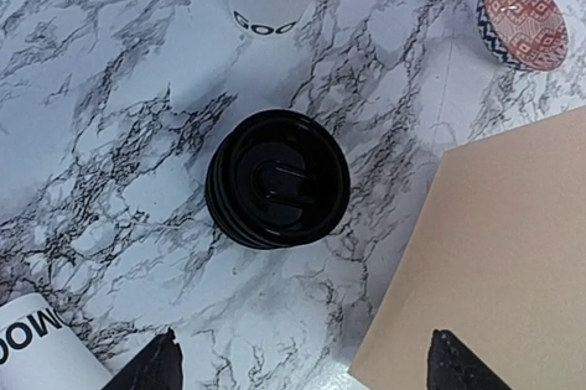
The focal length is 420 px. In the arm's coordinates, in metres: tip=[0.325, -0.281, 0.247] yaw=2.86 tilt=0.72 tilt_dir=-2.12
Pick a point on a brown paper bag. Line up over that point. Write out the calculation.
Brown paper bag: at (546, 254)
Where the gripper would land: (237, 283)
Offset right in the image ~ 0.145 m
Offset up in the image ~ 0.017 m
Image right, in the arm's axes = (cos(yaw), sin(yaw)) = (cos(2.86), sin(2.86)) = (-0.961, 0.278)
Image up, in the arm's axes = (-sin(yaw), cos(yaw)) = (-0.278, -0.961)
Move = offset right * image right + offset up * image up = 0.145 * (-0.961, 0.278) + 0.017 * (-0.278, -0.961) = (-0.144, 0.024) m
New position = tip + move = (0.325, -0.281) + (-0.144, 0.024) = (0.181, -0.257) m
Length of the move = sqrt((-0.144)**2 + 0.024**2) = 0.146 m
Lined up before moving (within 0.02 m)? 0.146 >= 0.02, so no
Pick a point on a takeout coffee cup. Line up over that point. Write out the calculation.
Takeout coffee cup: at (48, 373)
Where the gripper would land: (237, 283)
Offset right in the image ~ -0.131 m
Offset up in the image ~ -0.062 m
Image right, in the arm's axes = (cos(yaw), sin(yaw)) = (cos(2.86), sin(2.86)) = (-0.961, 0.278)
Image up, in the arm's axes = (-sin(yaw), cos(yaw)) = (-0.278, -0.961)
Move = offset right * image right + offset up * image up = -0.131 * (-0.961, 0.278) + (-0.062) * (-0.278, -0.961) = (0.143, 0.023) m
New position = tip + move = (0.325, -0.281) + (0.143, 0.023) = (0.468, -0.258) m
Length of the move = sqrt(0.143**2 + 0.023**2) = 0.145 m
Lined up before moving (within 0.02 m)? 0.145 >= 0.02, so no
